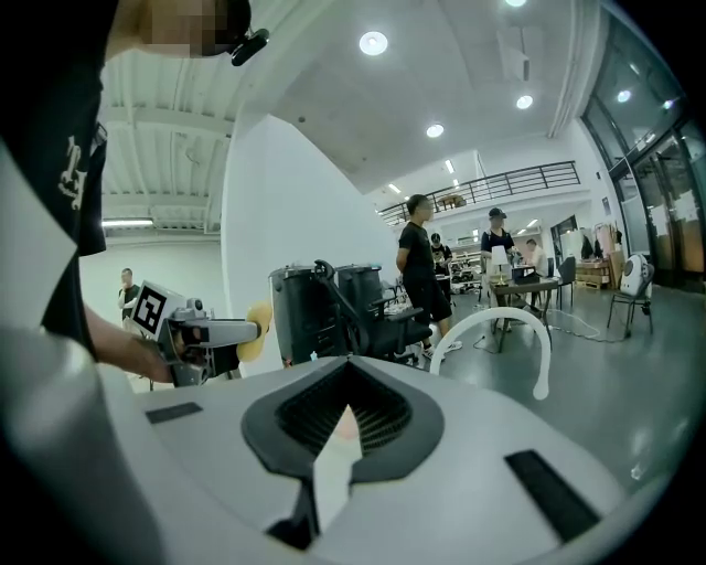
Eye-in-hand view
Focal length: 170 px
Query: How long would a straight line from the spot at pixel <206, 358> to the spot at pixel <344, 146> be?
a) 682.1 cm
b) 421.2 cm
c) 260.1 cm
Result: a) 682.1 cm
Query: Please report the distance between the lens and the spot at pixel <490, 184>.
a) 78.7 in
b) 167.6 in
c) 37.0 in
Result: b) 167.6 in
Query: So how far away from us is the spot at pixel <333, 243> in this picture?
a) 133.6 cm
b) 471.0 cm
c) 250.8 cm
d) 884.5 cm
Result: c) 250.8 cm
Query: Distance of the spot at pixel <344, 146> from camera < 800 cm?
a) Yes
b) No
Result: a) Yes
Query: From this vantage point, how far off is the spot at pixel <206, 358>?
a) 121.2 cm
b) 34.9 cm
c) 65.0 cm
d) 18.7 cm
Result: d) 18.7 cm
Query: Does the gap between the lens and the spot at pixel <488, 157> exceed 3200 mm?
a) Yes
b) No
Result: a) Yes
